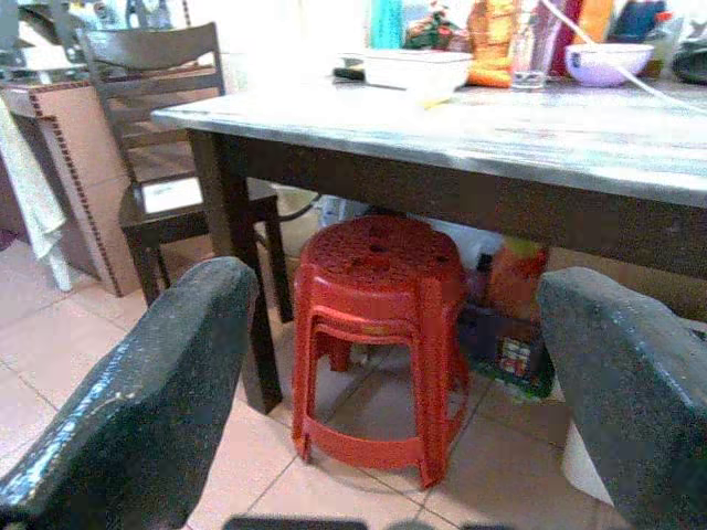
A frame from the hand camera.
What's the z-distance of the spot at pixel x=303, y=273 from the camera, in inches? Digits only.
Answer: 31.1
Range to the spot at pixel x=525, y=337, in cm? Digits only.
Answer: 103.5
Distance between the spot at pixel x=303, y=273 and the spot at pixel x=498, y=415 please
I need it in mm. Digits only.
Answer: 584
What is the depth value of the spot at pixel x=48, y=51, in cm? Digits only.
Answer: 117.1
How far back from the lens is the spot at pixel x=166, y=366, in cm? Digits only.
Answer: 6.3
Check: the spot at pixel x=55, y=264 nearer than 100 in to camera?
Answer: Yes
